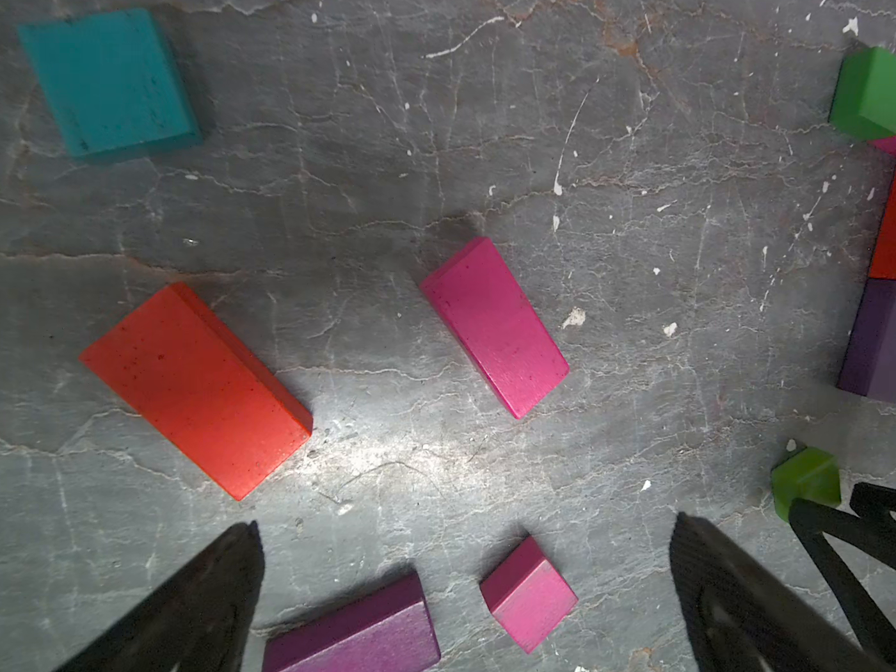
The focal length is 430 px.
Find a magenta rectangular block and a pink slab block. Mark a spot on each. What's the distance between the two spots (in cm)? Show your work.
Magenta rectangular block: pixel (527, 592), depth ≈ 17.5 cm
Pink slab block: pixel (479, 301), depth ≈ 15.2 cm
Difference in the image plane ≈ 11.2 cm
Depth difference = 17.5 − 15.2 = 2.3 cm
Total distance = √(difference in the image plane² + depth difference²) = √(11.2² + 2.3²) = 11.4 cm
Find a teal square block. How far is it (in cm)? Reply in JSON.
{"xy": [104, 61], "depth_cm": 11.1}
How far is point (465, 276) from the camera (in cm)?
15.0
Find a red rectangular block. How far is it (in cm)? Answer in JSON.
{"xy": [172, 360], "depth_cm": 12.5}
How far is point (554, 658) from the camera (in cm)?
20.4
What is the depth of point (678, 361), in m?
0.203
